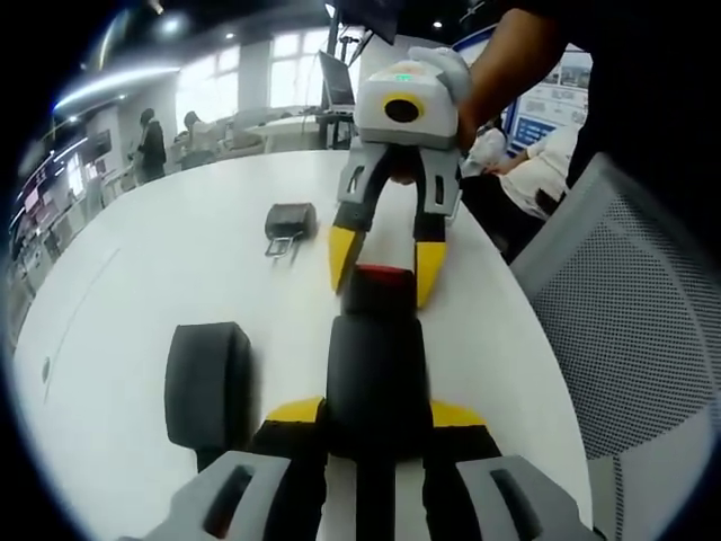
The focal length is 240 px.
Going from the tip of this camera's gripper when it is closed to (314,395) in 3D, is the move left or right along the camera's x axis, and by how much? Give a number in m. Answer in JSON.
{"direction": "left", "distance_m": 0.036}

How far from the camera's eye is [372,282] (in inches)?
6.09

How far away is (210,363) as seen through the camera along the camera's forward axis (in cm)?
10.5

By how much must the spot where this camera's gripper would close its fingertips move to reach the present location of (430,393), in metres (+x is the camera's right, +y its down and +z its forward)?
(0.033, 0.006, 0.016)

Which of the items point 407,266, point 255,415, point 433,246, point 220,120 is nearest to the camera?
point 255,415

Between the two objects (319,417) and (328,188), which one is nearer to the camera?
(319,417)

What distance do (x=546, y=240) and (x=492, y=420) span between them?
0.624 feet

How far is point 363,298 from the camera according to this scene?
148mm

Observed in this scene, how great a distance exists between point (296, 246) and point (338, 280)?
7.8 centimetres

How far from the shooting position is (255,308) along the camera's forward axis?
16.8 centimetres

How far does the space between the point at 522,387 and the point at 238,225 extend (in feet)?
1.076

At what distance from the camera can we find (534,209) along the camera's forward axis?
0.775 m

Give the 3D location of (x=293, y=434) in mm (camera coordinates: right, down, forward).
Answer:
(-28, 54, 74)

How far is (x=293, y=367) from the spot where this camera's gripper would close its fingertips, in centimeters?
5.7

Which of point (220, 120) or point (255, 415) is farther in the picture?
point (220, 120)

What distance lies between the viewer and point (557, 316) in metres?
0.186

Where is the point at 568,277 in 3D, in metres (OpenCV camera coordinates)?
(0.197, -0.010, 0.177)

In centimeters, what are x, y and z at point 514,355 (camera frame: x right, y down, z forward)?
(11.0, 5.1, 15.3)

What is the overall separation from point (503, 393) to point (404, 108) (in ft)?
0.677

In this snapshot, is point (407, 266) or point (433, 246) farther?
point (407, 266)

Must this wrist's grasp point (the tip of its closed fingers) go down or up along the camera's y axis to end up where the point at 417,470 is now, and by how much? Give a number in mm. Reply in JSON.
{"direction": "down", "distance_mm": 39}

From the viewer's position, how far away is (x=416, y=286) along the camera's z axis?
0.166 metres

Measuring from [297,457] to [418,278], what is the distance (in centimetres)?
13.4

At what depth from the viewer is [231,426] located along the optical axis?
91mm

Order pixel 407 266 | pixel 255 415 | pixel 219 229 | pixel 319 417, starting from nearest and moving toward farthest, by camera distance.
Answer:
pixel 319 417 → pixel 255 415 → pixel 407 266 → pixel 219 229

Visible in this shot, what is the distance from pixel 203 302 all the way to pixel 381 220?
21.0cm

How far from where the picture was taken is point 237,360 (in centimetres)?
11.8
